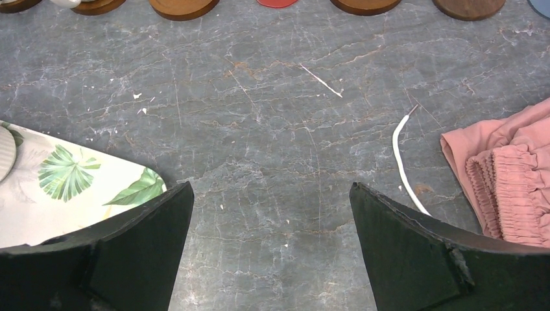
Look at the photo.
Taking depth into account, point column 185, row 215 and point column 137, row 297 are 50 mm apart.
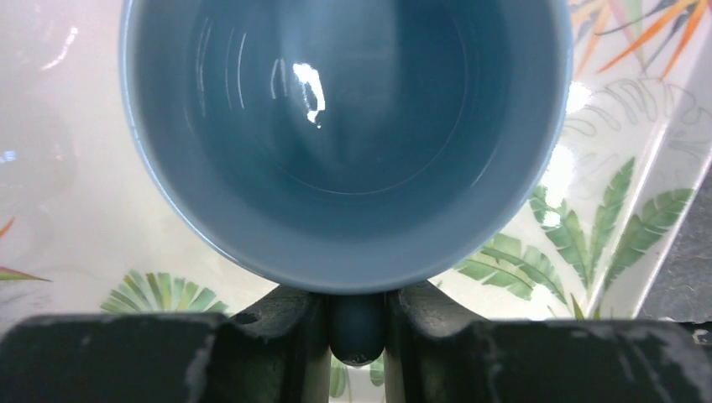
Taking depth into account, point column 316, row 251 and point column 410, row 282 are 26 mm apart.
